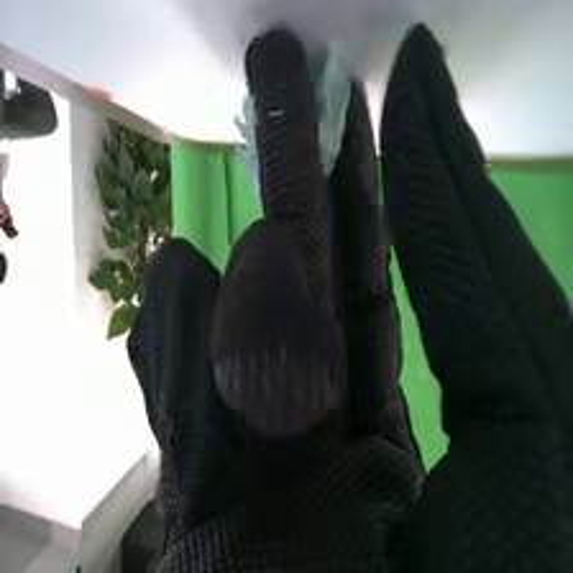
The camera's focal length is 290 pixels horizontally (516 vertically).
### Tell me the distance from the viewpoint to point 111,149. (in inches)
99.6 inches.

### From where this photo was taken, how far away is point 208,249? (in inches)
48.8 inches.

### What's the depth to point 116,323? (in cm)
256.3 centimeters.

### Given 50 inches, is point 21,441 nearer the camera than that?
No.

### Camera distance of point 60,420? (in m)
2.432 meters.

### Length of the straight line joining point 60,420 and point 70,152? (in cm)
127.1 centimeters.

